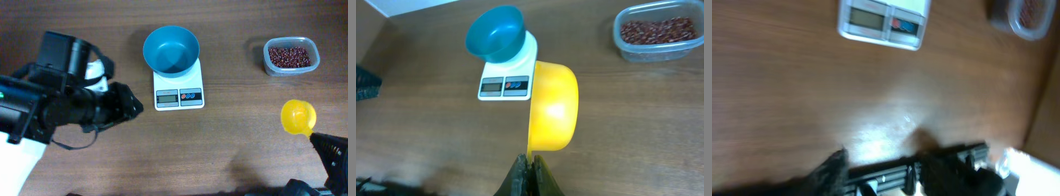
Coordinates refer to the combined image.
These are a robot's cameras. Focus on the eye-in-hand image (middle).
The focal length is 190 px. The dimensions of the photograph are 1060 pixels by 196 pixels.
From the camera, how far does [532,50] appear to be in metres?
0.503

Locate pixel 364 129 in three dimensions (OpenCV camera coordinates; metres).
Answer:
(-0.572, 0.110, 0.643)

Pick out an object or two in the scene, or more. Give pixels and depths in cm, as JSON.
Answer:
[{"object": "bowl", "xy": [494, 33], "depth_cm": 55.5}, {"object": "dark grid", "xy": [360, 84], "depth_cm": 28.0}, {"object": "beans", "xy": [658, 29], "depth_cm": 38.5}, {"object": "scoop", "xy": [552, 107], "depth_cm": 10.1}, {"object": "scale", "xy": [505, 82], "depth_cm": 49.4}]

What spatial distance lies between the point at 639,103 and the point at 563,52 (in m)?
0.226

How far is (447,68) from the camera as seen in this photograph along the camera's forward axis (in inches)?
24.99

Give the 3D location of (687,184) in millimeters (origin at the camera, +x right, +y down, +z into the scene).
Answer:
(260, 142, 303)

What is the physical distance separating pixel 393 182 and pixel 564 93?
60.5 cm

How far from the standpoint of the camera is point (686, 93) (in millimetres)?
358

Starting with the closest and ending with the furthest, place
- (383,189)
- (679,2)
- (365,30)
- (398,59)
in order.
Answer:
1. (679,2)
2. (383,189)
3. (398,59)
4. (365,30)

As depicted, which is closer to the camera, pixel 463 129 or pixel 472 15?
pixel 463 129

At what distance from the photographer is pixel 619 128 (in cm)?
37.3

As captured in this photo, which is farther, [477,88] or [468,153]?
[477,88]

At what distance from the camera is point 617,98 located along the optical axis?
15.74 inches

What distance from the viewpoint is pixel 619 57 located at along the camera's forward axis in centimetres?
43.9

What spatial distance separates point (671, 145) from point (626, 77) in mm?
160

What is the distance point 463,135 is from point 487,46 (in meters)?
0.266

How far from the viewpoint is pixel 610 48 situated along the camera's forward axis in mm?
456

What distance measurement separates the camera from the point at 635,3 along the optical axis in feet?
1.608
